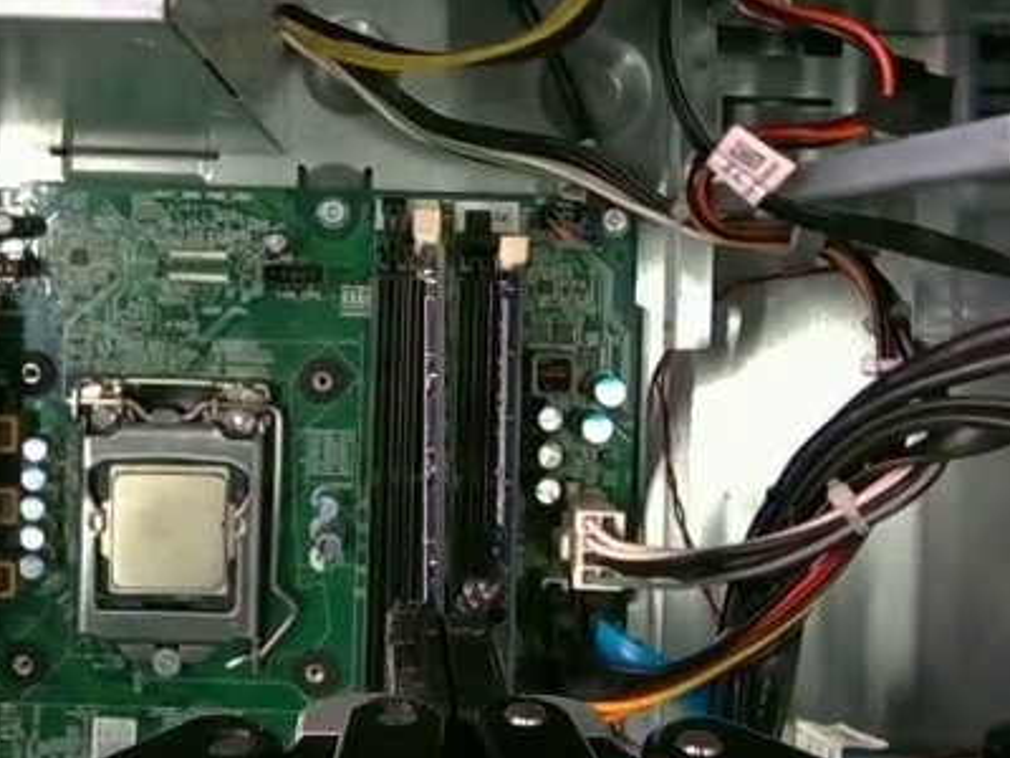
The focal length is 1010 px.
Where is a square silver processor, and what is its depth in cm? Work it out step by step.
Location: (167, 516)
Edge pixels: (167, 468), (167, 597)
Span in the image = 597 - 468 = 129 px
True span ≈ 3.3 cm
Distance = focal length × true span / span in the image = 1010 × 3.3 / 129 = 25.8 cm
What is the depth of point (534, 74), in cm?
27.0
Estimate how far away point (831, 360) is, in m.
0.275
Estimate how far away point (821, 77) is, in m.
0.264
